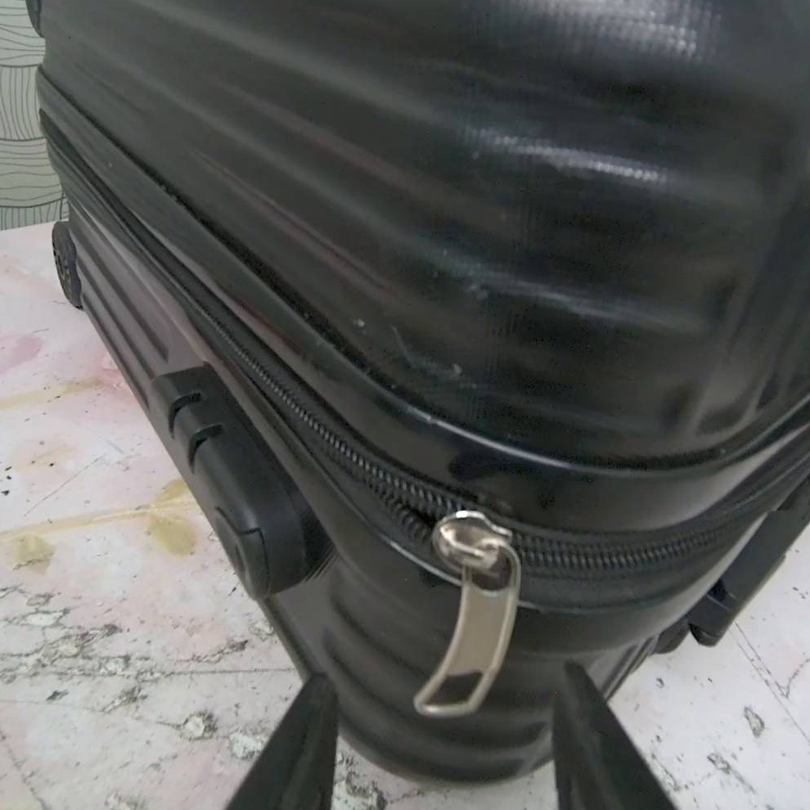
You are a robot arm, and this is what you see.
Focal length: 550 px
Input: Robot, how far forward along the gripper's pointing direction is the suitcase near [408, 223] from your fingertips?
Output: About 0.020 m, forward only.
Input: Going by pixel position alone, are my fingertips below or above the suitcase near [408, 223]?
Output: In the photo, the fingertips are below the suitcase near [408, 223].
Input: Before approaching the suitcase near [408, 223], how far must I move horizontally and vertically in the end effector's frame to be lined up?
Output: Move the gripper 0.005 m to the left and 0.071 m up.
